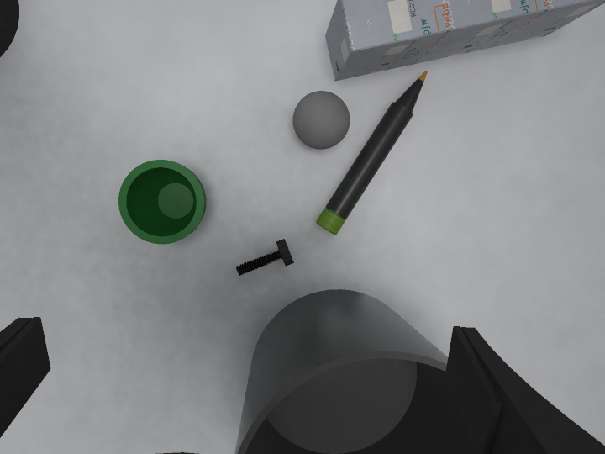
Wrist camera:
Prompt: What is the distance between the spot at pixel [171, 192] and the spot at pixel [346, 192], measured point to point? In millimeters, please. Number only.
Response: 127

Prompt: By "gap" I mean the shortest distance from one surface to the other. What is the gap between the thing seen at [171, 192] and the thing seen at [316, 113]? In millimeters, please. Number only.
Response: 73

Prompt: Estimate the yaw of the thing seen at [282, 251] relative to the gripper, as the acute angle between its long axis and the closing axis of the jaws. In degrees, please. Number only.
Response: 23

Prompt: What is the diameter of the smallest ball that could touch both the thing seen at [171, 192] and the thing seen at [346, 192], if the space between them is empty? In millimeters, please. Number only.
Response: 80

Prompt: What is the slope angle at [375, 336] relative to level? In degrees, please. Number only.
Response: 89

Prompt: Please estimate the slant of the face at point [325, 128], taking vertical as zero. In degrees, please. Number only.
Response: 66

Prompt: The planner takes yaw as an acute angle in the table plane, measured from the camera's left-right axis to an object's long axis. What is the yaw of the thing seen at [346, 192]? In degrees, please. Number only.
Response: 57

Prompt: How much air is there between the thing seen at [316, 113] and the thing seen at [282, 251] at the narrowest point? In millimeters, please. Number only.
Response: 68

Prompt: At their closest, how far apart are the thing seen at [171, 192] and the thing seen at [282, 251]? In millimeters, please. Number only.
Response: 42

